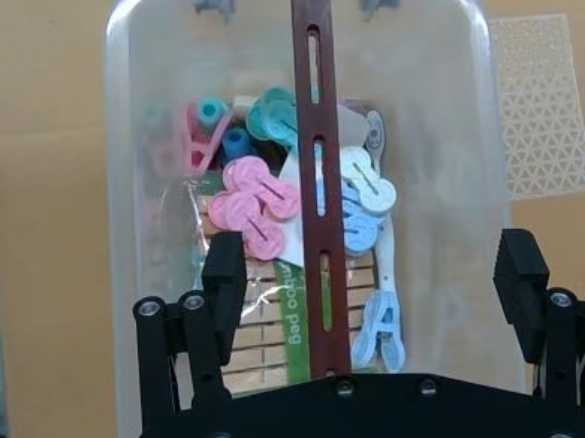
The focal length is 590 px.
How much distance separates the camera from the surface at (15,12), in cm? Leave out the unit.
43.3

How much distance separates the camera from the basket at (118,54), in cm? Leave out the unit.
27.1

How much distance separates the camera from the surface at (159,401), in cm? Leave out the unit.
13.8

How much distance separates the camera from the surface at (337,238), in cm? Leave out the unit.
25.6

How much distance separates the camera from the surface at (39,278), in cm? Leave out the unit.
42.7

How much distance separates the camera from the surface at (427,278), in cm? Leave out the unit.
44.6

